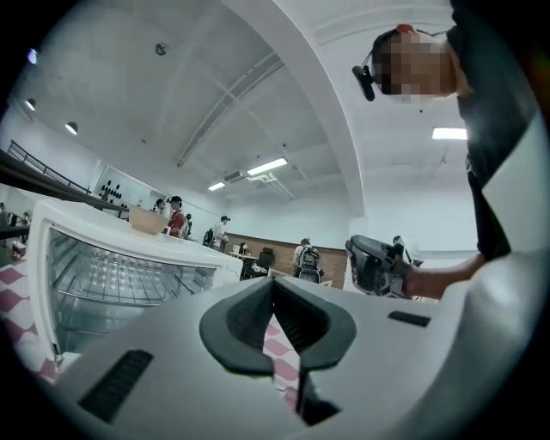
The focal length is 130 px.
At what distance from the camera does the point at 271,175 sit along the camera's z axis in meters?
3.105

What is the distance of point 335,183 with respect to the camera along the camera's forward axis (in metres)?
3.322

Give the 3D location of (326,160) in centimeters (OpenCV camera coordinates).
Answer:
(128.1, -133.4, 281.9)

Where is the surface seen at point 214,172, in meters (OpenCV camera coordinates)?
(-2.313, -1.739, 4.732)

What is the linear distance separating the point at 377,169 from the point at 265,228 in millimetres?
3597

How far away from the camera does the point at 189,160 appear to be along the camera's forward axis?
164.44 inches

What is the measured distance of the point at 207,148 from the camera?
343.4cm

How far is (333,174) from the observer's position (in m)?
3.161

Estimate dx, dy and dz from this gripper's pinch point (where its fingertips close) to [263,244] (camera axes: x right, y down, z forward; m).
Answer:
(-0.324, 0.870, 4.057)

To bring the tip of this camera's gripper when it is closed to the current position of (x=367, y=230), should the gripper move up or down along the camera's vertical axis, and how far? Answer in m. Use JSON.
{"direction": "down", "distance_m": 0.249}

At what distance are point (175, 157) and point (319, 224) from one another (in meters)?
5.637

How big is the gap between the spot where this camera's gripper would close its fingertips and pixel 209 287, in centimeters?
26.1

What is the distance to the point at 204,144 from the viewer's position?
331.2cm

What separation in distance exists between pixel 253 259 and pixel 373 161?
4.317 m

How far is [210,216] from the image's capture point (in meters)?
5.660

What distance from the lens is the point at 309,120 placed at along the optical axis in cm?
209.1

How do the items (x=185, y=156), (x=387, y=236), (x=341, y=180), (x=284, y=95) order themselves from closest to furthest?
(x=284, y=95) < (x=387, y=236) < (x=341, y=180) < (x=185, y=156)

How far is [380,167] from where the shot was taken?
2451mm

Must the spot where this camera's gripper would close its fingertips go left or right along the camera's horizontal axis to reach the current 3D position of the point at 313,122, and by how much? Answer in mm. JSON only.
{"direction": "right", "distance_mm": 755}

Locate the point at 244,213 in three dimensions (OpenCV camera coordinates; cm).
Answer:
(-117.5, -11.2, 525.9)

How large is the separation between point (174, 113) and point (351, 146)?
3981mm

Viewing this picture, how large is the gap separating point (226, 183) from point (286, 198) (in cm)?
208.7

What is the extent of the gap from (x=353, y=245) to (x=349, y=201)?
10.478ft

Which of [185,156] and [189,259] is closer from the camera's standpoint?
[189,259]

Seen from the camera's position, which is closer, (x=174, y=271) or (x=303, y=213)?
(x=174, y=271)

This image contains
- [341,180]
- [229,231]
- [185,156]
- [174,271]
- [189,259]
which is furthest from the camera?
[229,231]

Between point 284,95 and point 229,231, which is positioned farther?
point 229,231
